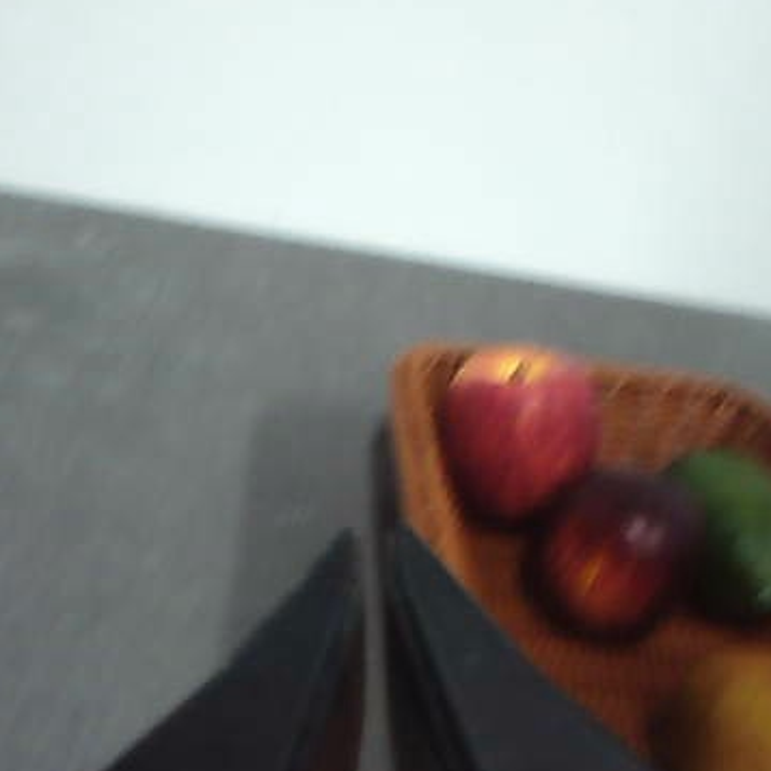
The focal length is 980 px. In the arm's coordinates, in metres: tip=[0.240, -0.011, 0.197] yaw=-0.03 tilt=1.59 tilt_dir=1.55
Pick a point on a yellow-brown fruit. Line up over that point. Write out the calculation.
Yellow-brown fruit: at (767, 744)
Where the gripper would land: below the image
Error right in the image: about 0.130 m
Error up in the image: about 0.116 m
Image right, in the arm's axes = (cos(yaw), sin(yaw)) = (cos(-0.03), sin(-0.03)) = (1.000, -0.030)
Image up, in the arm's axes = (-sin(yaw), cos(yaw)) = (0.030, 1.000)
Move = error right * image right + error up * image up = 0.130 * (1.000, -0.030) + 0.116 * (0.030, 1.000) = (0.133, 0.112) m
Target = tip + move = (0.240, -0.011) + (0.133, 0.112) = (0.373, 0.101) m
Distance to move = sqrt(0.133^2 + 0.112^2) = 0.174 m
Lined up before moving (within 0.02 m)? 0.174 >= 0.02, so no
